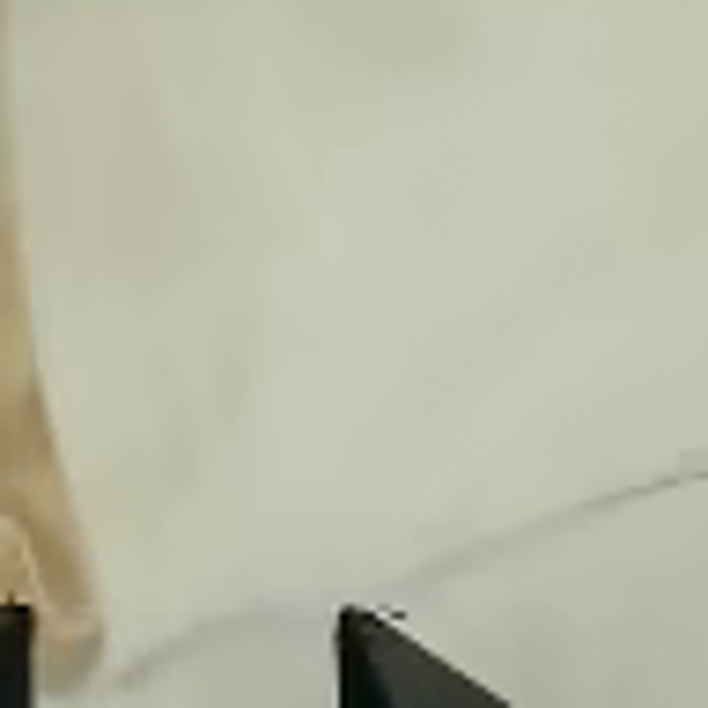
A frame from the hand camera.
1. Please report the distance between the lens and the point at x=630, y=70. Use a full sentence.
From the viewpoint of this photo, the point at x=630, y=70 is 269mm away.
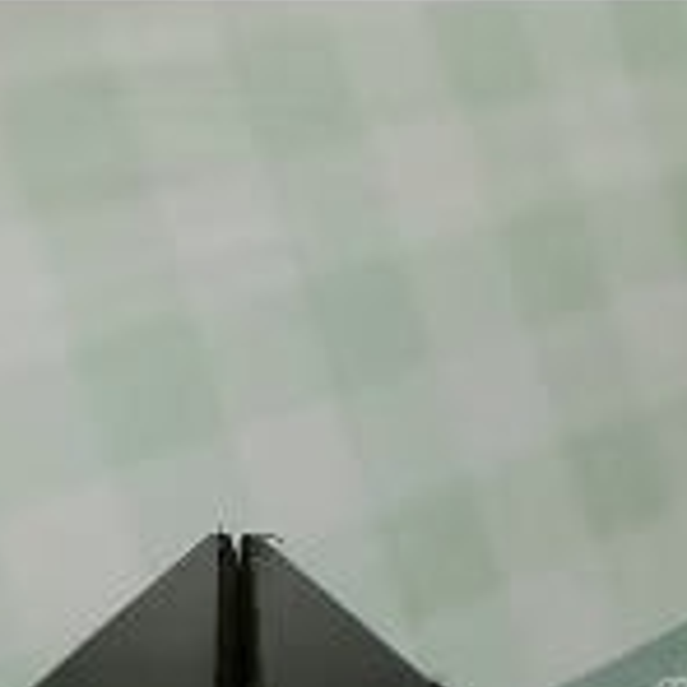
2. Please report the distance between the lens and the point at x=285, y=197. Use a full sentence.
From the viewpoint of this photo, the point at x=285, y=197 is 368mm away.
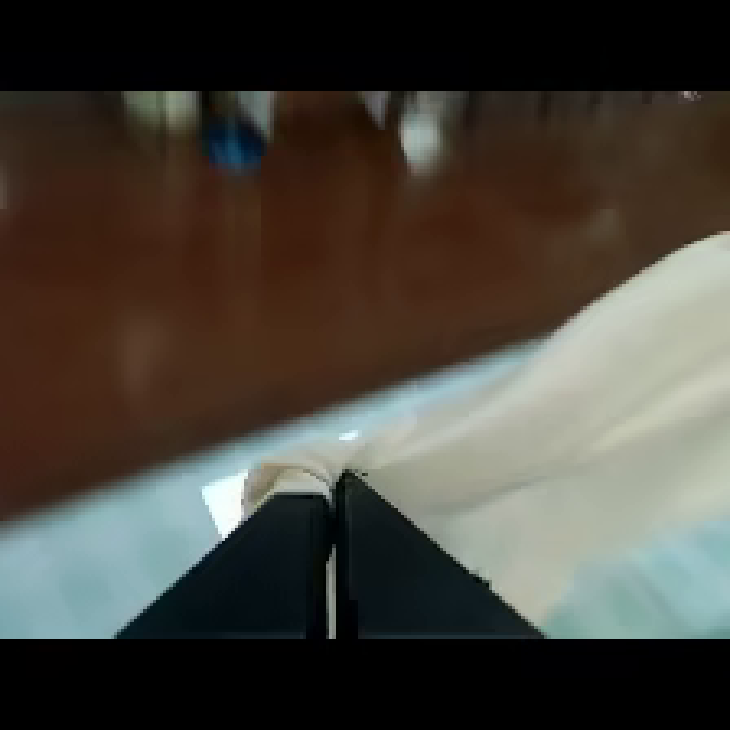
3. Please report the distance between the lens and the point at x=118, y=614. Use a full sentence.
From the viewpoint of this photo, the point at x=118, y=614 is 705mm away.
